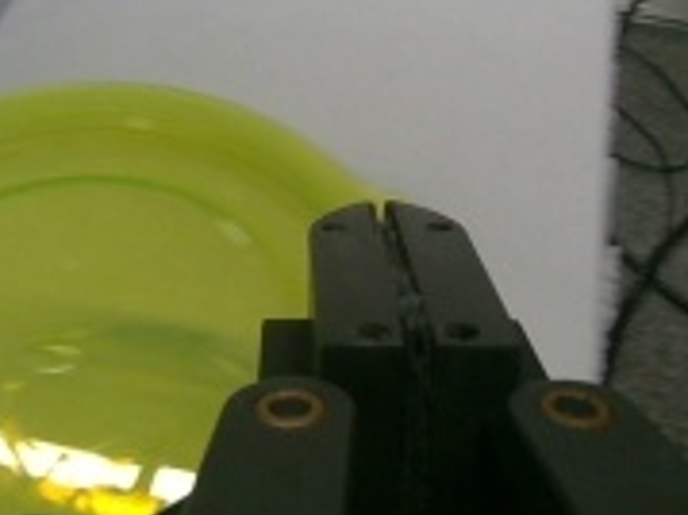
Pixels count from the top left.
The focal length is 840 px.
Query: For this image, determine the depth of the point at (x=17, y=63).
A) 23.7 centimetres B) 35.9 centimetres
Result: A)
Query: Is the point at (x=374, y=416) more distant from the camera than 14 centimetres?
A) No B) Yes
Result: A)
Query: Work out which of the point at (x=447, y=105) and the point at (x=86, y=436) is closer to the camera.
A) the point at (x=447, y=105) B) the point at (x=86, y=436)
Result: B)
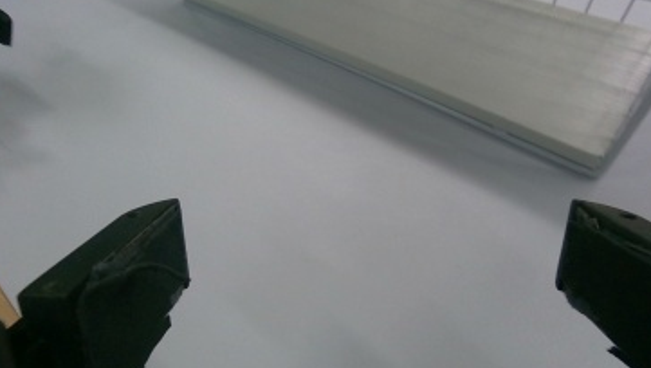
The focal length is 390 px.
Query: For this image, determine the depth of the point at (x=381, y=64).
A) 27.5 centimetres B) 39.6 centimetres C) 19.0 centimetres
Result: A)
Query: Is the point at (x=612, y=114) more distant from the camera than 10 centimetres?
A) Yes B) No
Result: A)
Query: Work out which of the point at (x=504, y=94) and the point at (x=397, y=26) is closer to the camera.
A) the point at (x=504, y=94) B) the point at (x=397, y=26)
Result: A)
